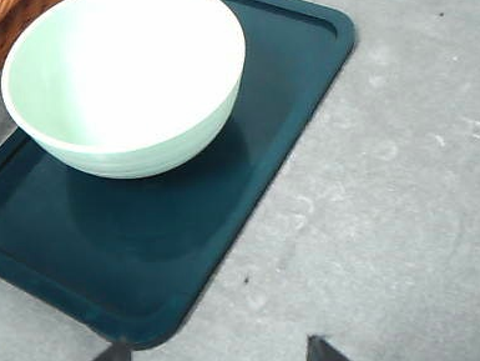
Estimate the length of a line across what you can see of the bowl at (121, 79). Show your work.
True size ≈ 12.5 cm
Opposite edges: (9, 52), (236, 98)
Size in pixels = √((236 - 9)² + (98 - 52)²) = 232 px
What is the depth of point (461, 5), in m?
0.392
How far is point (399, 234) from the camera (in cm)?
30.5
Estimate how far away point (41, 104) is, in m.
0.315
